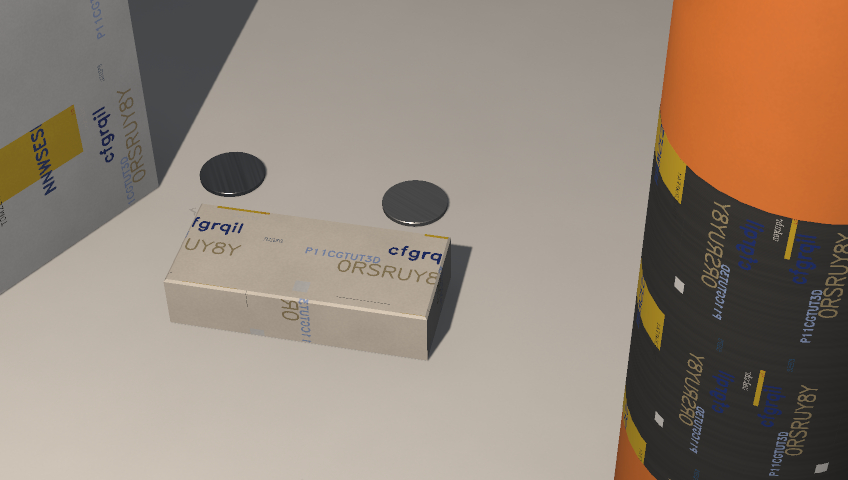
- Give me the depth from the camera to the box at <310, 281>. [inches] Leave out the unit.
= 20.0
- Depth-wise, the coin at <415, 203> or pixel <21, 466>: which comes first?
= pixel <21, 466>
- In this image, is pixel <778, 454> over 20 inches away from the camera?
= No.
